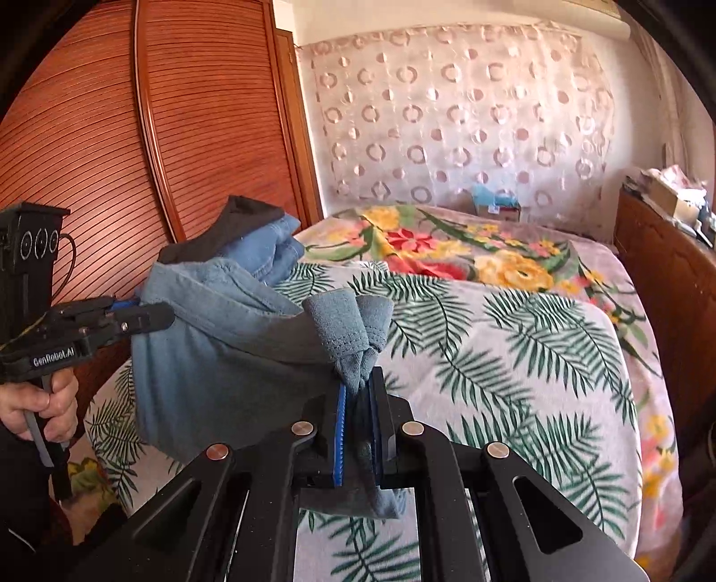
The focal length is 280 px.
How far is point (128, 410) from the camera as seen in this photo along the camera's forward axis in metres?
0.265

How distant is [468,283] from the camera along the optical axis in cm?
40.9

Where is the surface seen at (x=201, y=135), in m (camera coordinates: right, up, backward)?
(-0.552, 0.617, -0.752)

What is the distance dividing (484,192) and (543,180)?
45.8 cm

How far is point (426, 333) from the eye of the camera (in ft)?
1.104

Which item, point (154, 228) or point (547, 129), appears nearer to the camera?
point (154, 228)

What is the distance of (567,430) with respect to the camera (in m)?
0.190

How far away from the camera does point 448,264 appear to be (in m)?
0.965

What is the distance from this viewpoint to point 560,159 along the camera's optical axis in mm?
1297

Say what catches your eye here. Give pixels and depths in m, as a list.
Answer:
- leaf-print bed cover (515, 349): 0.291 m

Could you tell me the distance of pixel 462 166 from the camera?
5.561 ft

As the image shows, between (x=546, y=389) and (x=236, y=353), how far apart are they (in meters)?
0.294

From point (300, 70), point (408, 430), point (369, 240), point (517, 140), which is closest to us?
point (408, 430)

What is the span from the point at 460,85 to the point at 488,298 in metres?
1.828

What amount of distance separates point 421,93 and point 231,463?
214.5 cm

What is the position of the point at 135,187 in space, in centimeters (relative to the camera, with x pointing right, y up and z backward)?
(-68.7, 37.7, -61.3)

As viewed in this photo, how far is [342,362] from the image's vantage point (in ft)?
0.369

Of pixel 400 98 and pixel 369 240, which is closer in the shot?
pixel 369 240
